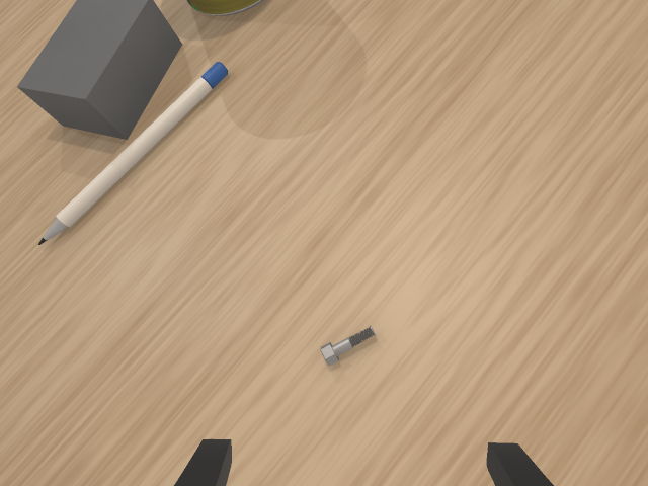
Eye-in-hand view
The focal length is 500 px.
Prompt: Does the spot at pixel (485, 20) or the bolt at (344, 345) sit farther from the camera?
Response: spot at pixel (485, 20)

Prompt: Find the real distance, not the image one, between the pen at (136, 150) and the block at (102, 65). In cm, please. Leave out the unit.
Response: 4.9

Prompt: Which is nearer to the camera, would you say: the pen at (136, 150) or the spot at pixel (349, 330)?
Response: spot at pixel (349, 330)

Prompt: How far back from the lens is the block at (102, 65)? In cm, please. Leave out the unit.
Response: 27.3

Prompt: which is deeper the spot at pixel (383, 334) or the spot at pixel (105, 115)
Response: spot at pixel (105, 115)

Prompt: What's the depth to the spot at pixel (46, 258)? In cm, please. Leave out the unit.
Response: 27.6

